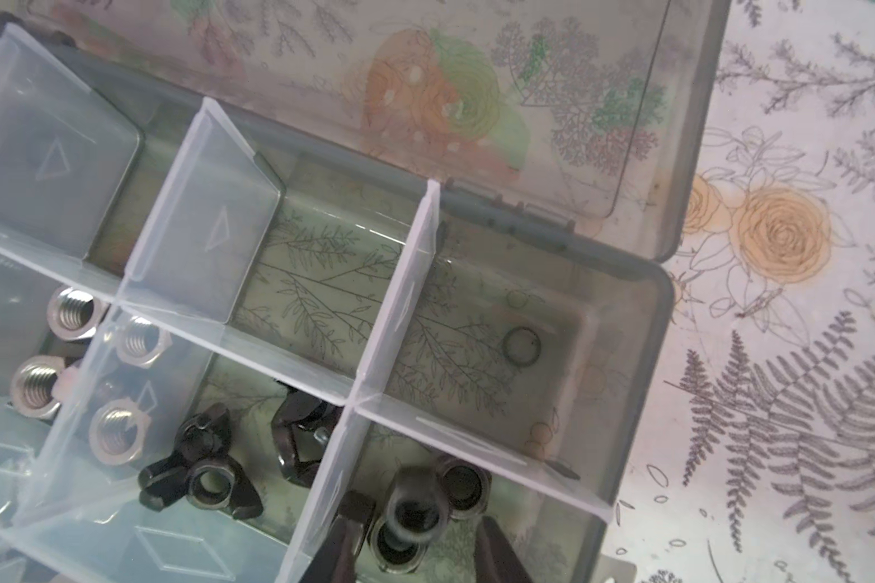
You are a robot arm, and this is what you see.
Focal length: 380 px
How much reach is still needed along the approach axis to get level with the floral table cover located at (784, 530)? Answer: 3.2 cm
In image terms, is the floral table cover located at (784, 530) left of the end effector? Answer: No
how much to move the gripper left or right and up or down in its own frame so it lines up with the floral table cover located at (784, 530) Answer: 14.1 cm right / 4.1 cm down
